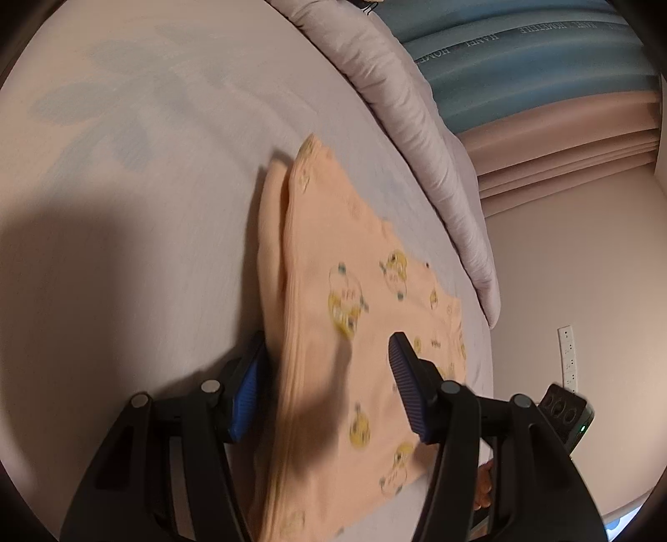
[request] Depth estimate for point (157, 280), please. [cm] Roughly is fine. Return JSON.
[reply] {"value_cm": 7}
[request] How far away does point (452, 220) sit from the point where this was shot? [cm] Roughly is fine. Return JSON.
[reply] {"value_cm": 47}
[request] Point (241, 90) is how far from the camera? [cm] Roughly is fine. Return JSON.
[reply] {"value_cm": 13}
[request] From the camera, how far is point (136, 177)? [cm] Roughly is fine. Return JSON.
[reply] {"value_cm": 7}
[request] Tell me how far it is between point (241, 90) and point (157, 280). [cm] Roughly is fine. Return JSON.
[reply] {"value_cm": 13}
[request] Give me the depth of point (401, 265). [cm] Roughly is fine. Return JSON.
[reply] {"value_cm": 23}
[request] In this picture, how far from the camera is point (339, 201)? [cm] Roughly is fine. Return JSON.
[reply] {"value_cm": 17}
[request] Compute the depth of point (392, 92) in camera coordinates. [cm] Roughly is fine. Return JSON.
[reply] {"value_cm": 29}
